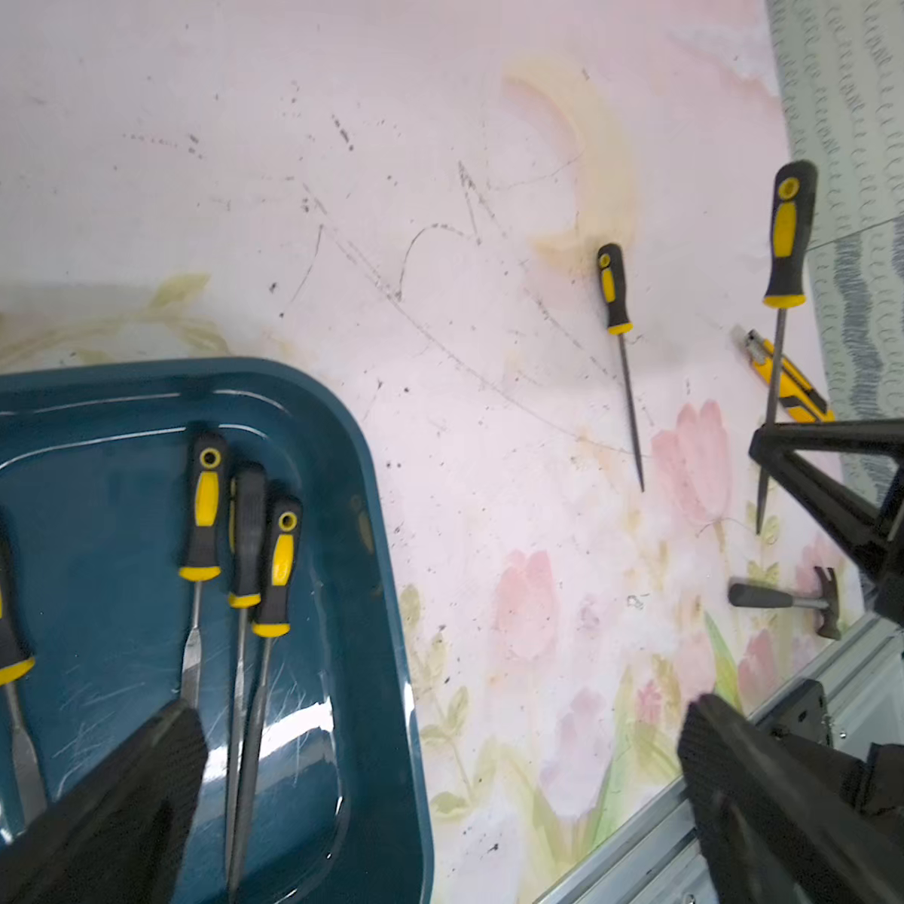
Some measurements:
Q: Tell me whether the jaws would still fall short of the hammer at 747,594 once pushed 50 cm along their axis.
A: No
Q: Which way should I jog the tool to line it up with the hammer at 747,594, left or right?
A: Right
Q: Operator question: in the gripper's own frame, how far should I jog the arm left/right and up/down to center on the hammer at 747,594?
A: Right: 26.6 cm, down: 22.4 cm
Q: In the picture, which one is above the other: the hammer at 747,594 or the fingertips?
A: The hammer at 747,594
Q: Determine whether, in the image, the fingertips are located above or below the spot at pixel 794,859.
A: Above
